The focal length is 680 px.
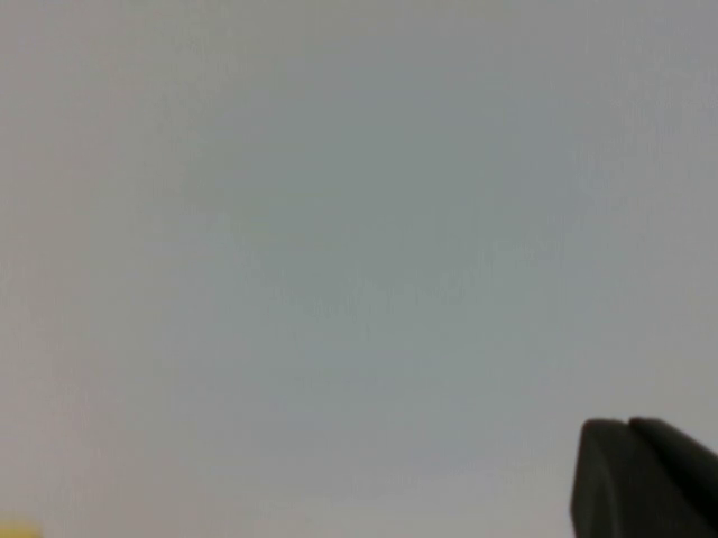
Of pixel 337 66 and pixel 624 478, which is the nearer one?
pixel 624 478

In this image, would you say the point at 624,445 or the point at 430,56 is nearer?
the point at 624,445

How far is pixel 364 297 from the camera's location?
35.7cm

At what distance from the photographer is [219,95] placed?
0.339 metres

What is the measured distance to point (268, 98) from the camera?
338mm

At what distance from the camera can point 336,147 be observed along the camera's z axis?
342 millimetres

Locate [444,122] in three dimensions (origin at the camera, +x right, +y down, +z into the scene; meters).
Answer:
(0.047, -0.077, 0.339)

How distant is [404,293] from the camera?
0.356 metres

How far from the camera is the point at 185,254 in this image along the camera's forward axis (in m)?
0.355

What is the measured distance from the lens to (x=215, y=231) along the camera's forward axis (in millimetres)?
352

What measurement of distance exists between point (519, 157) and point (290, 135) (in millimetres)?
116

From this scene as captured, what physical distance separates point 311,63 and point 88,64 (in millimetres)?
110

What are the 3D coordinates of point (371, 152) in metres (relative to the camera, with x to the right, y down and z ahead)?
(0.011, -0.063, 0.342)

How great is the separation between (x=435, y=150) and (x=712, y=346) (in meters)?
0.181

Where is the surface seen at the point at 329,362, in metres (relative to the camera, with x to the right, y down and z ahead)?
(-0.011, 0.046, 0.365)

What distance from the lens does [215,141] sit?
0.343 m

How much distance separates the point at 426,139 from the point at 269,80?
3.28 inches

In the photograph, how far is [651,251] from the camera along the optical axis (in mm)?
351

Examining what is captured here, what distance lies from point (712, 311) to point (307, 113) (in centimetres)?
23.4
